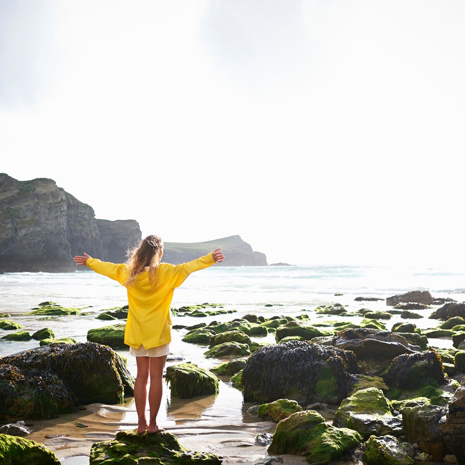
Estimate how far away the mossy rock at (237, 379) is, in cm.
726.6
